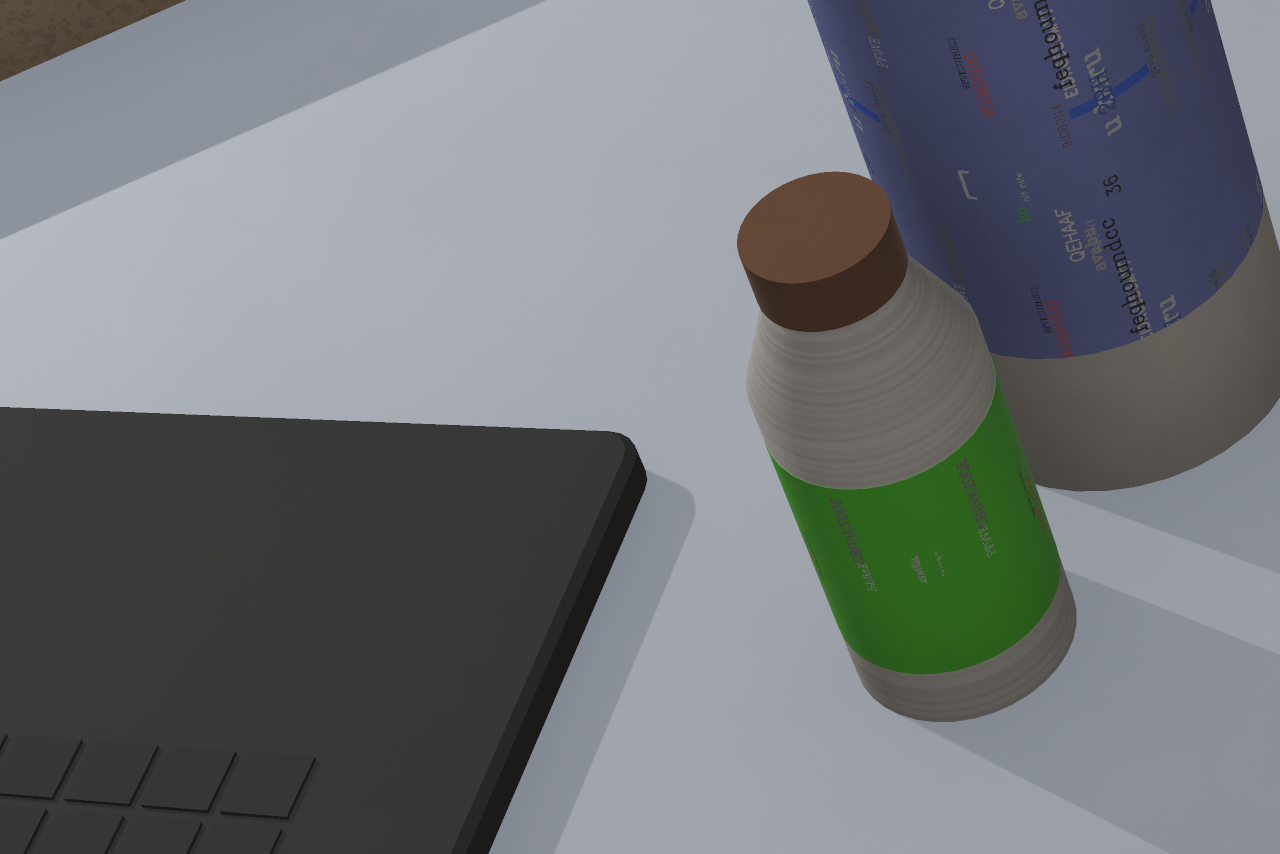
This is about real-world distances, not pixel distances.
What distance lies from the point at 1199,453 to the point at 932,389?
0.104 meters

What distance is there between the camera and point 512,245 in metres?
1.069

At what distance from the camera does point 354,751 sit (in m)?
0.951

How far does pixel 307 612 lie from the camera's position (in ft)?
3.230

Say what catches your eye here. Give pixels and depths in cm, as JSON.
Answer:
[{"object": "bottle", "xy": [899, 457], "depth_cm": 87.2}]

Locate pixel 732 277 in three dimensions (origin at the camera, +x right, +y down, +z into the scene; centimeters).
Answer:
(2.1, -3.4, 103.8)

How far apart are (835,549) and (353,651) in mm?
127

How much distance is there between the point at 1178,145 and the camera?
2.964 ft

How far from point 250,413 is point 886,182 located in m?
0.199

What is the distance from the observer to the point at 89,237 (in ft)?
3.668

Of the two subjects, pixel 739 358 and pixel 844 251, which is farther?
pixel 739 358

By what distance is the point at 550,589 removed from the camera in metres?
0.967

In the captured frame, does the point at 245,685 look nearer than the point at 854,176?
No

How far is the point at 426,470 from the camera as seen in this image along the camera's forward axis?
1005 mm

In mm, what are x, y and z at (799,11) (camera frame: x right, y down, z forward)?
(38, -100, 1098)

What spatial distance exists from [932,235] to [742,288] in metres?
0.121

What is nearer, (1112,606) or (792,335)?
(792,335)

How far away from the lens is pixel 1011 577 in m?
0.904
